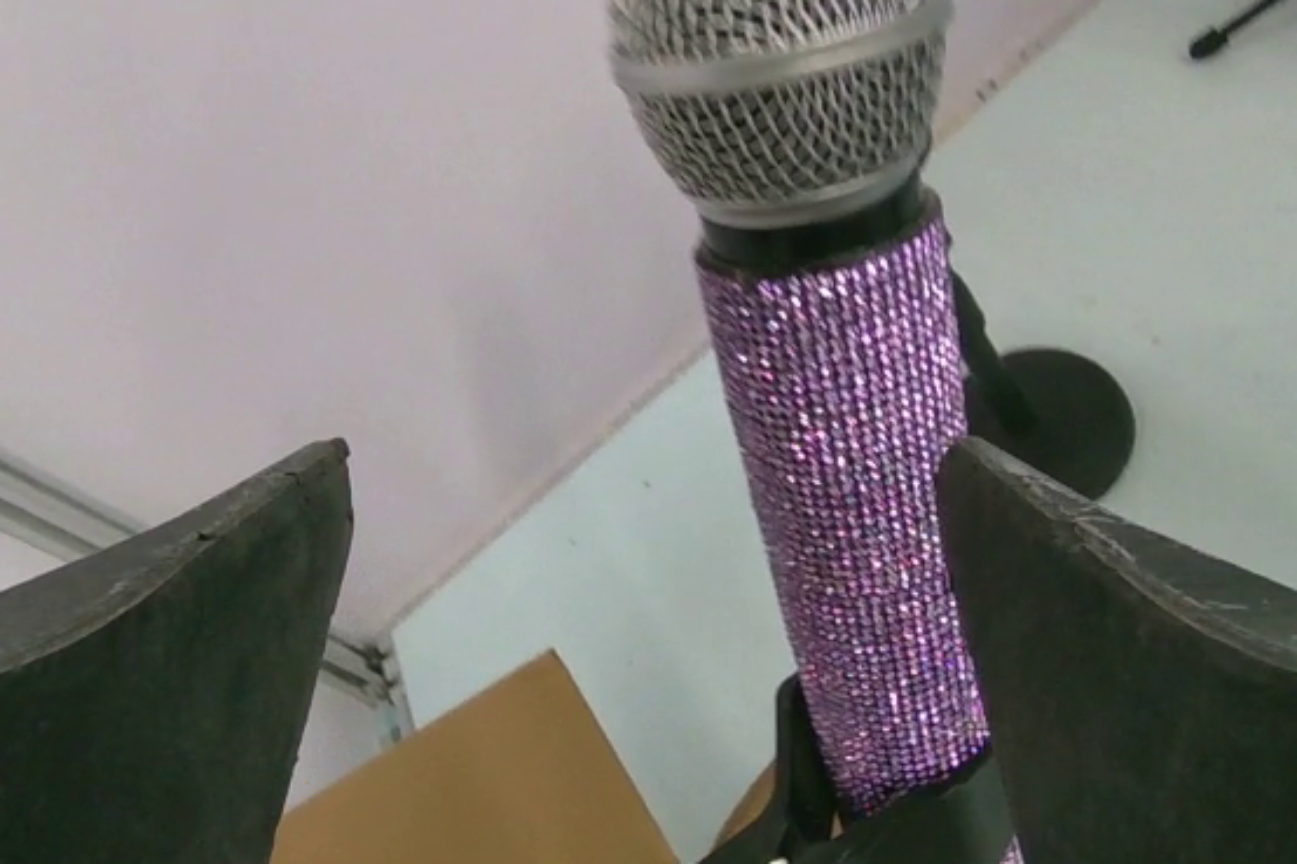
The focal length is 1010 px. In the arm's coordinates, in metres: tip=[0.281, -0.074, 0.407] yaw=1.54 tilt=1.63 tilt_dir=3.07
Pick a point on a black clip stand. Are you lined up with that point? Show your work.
Black clip stand: pixel (925, 848)
Where the gripper would land if it went straight down: (810, 612)
Gap right in the picture ≈ -0.004 m
Gap up in the picture ≈ -0.026 m
Picture right, in the arm's axes = (cos(yaw), sin(yaw)) = (cos(1.54), sin(1.54)) = (0.031, 1.000)
Picture up, in the arm's axes = (-sin(yaw), cos(yaw)) = (-1.000, 0.031)
Move = gap right * picture right + gap up * picture up = -0.004 * (0.031, 1.000) + (-0.026) * (-1.000, 0.031) = (0.026, -0.005) m
Target = tip + move = (0.281, -0.074) + (0.026, -0.005) = (0.307, -0.079) m
Distance to move = sqrt(0.026^2 + (-0.005)^2) = 0.026 m
Lined up (within 0.02 m)? 0.026 >= 0.02, so no
